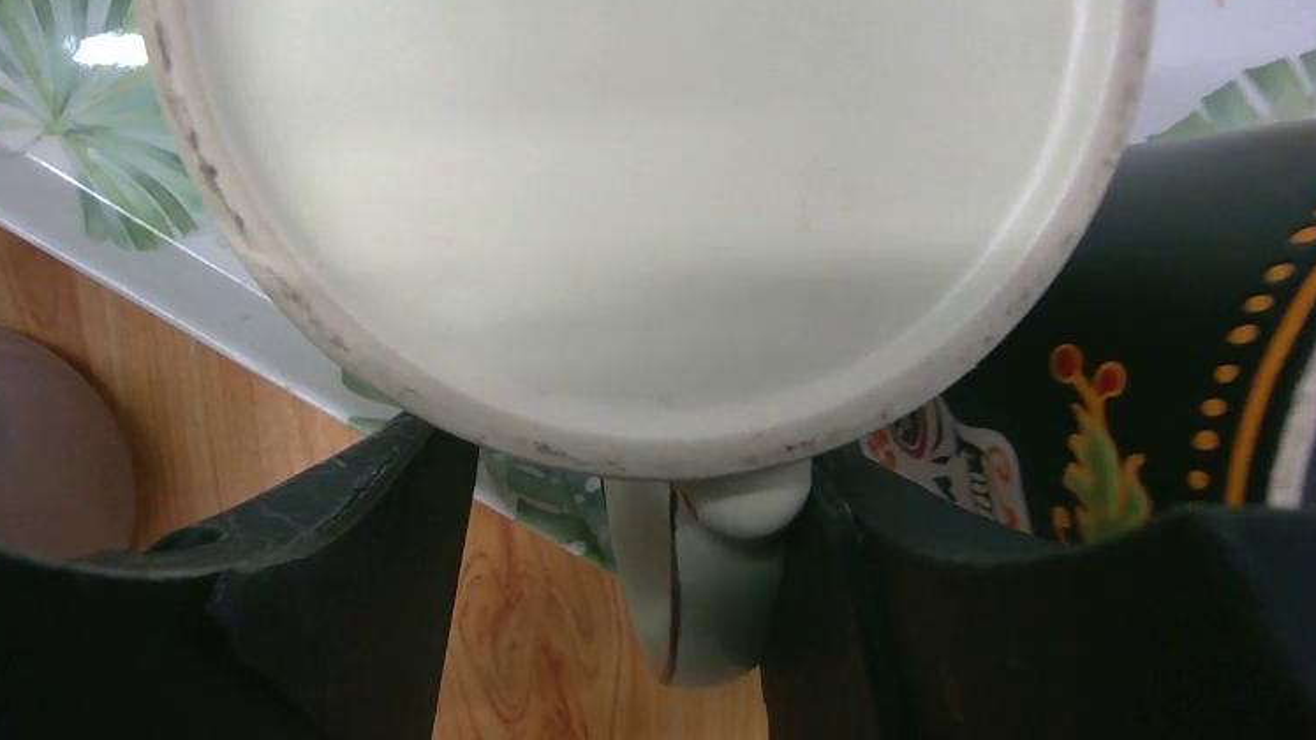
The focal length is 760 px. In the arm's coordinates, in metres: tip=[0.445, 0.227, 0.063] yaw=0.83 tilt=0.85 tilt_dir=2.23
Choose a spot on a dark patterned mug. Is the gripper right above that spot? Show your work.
Dark patterned mug: at (1163, 395)
Spot straight below the gripper: (573, 404)
Gap right in the image ≈ 0.062 m
Gap up in the image ≈ 0.011 m
Image right, in the arm's axes = (cos(yaw), sin(yaw)) = (cos(0.83), sin(0.83)) = (0.675, 0.738)
Image up, in the arm's axes = (-sin(yaw), cos(yaw)) = (-0.738, 0.675)
Move = gap right · image right + gap up · image up = 0.062 · (0.675, 0.738) + 0.011 · (-0.738, 0.675) = (0.034, 0.053) m
Goal = tip + move = (0.445, 0.227) + (0.034, 0.053) = (0.479, 0.280) m
Length of the move = √(0.034² + 0.053²) = 0.063 m
Lined up (within 0.02 m)? 0.063 ≥ 0.02, so no
